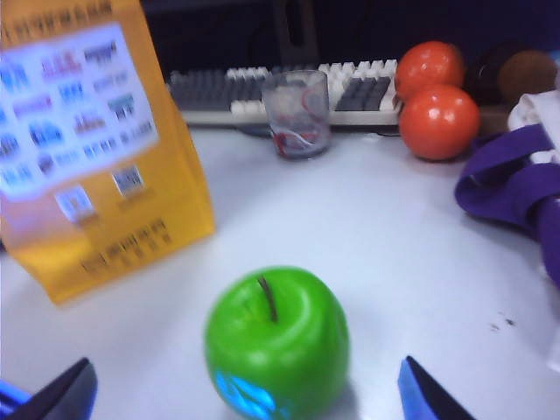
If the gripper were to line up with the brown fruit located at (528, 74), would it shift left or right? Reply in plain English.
To reach the brown fruit located at (528, 74), the hand has to go right.
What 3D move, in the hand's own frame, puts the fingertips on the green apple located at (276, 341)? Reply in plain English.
In the end effector's own frame, reaching the green apple located at (276, 341) takes a move of 0.1in right, 2.7in down and 2.5in forward.
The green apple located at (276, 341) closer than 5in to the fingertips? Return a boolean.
True
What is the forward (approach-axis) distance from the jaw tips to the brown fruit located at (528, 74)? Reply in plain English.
In the pointing direction, the distance still to close between the jaws and the brown fruit located at (528, 74) is 13.5in.
